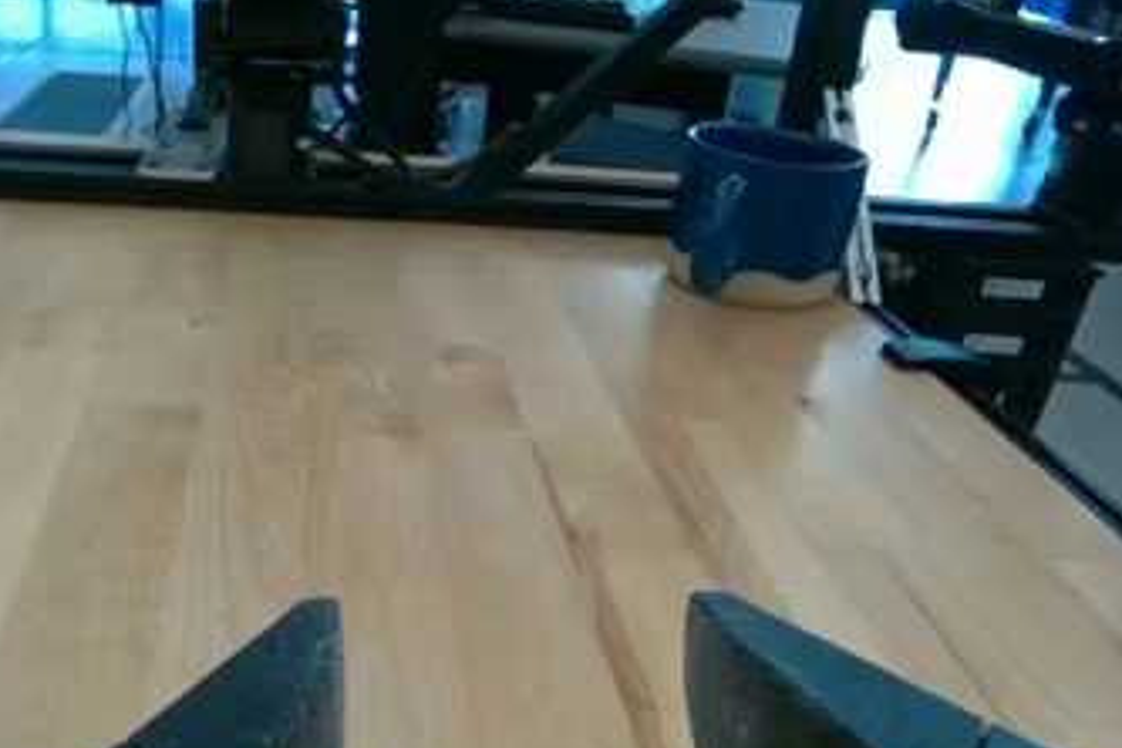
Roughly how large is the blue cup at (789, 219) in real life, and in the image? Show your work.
True size ≈ 9.7 cm
Edges: (679, 201), (852, 230)
Size in the image = √((852 − 679)² + (230 − 201)²) = 175 px
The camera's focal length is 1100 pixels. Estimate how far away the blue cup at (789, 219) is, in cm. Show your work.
Depth = focal length × true size / size in the image = 1100 × 9.7 / 175 = 61.0 cm
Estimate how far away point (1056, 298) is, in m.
0.764
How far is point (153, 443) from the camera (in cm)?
43.6
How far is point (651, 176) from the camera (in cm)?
80.1
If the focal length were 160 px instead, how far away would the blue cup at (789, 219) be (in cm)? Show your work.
Depth = focal length × true size / size in the image = 160 × 9.7 / 175 = 8.9 cm
